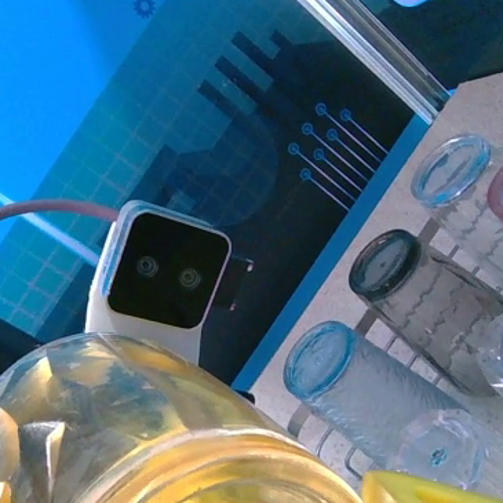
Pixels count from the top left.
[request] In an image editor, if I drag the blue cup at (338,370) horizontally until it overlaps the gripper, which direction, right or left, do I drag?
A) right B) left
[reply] B
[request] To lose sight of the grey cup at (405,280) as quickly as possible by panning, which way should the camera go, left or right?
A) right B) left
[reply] B
